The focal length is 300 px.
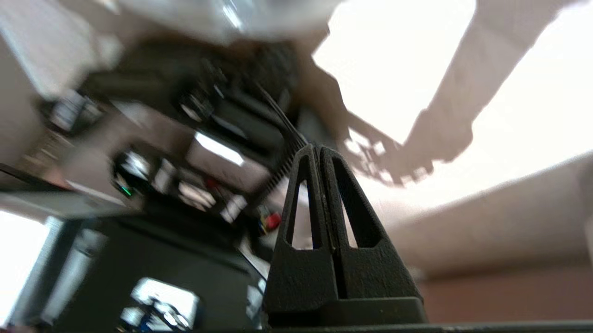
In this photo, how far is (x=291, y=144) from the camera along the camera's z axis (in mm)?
401

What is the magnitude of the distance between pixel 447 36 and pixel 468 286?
97.7 centimetres

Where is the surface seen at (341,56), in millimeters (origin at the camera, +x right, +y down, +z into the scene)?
(78, -189, 501)

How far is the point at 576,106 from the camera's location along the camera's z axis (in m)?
0.455

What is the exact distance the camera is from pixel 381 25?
0.437m

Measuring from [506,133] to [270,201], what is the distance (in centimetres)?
45.4

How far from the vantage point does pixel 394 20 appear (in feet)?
1.401

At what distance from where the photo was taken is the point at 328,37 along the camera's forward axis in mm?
480

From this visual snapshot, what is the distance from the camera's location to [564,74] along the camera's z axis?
1.381ft

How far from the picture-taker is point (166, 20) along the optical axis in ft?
1.758

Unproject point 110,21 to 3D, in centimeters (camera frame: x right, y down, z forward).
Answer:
(-36.2, -28.4, 57.4)

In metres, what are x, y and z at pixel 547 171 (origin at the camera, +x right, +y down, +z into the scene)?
(0.507, 0.009, 0.586)

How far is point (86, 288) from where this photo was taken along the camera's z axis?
0.275m

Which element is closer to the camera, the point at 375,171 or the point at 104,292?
the point at 104,292

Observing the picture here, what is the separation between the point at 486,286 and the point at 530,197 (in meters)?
0.490

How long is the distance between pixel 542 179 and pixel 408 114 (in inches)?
12.83

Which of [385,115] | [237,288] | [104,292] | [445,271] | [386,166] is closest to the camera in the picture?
[104,292]

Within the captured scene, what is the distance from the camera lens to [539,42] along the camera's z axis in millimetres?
395

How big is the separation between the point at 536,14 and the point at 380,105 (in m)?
0.257

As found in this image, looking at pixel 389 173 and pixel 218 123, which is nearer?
pixel 218 123

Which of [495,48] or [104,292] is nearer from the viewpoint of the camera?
[104,292]

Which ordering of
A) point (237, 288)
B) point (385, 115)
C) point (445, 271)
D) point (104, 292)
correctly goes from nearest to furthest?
point (104, 292)
point (237, 288)
point (385, 115)
point (445, 271)

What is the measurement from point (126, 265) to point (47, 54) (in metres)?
0.700
